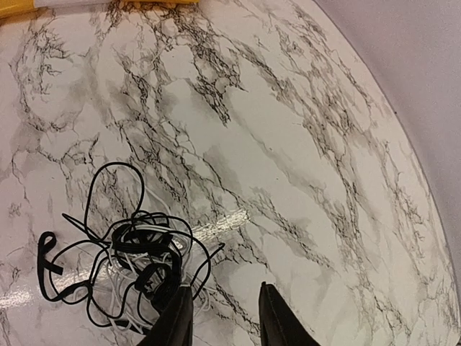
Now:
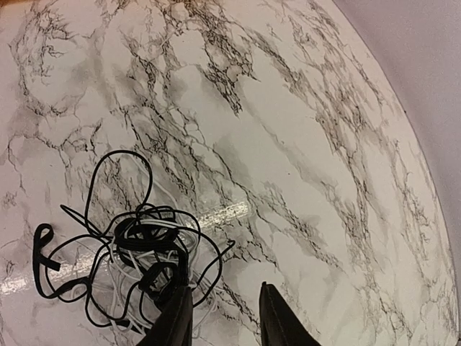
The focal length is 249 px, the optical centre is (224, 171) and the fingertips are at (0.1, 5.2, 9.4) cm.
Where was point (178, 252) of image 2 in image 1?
[172, 255]
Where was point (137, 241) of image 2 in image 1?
[133, 245]
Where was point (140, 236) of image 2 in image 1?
[137, 241]
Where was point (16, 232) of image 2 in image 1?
[22, 240]
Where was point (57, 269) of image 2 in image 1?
[60, 273]
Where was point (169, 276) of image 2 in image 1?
[163, 276]
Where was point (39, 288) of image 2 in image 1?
[44, 292]
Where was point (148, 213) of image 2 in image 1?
[142, 219]
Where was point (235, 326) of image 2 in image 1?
[230, 326]
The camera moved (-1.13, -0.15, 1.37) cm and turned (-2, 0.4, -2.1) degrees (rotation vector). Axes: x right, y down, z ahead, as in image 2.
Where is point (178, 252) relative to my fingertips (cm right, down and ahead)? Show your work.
Same point in image 1: (172, 255)
Lens distortion: too large to triangulate
Estimated depth ≈ 16.3 cm
Right of the camera ≈ -3.2 cm
Down from the camera ≈ 5.6 cm
Offset = (right, down, depth) - fingertips = (-3.2, 5.6, 16.3) - (0.1, 5.2, 9.4) = (-3.3, 0.4, 6.9) cm
Between the fingers? no
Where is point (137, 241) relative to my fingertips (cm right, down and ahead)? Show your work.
Same point in image 1: (133, 245)
Lens distortion: too large to triangulate
Estimated depth ≈ 14.3 cm
Right of the camera ≈ -5.4 cm
Down from the camera ≈ 4.3 cm
Offset = (right, down, depth) - fingertips = (-5.4, 4.3, 14.3) - (0.1, 5.2, 9.4) = (-5.5, -0.9, 4.9) cm
Between the fingers? no
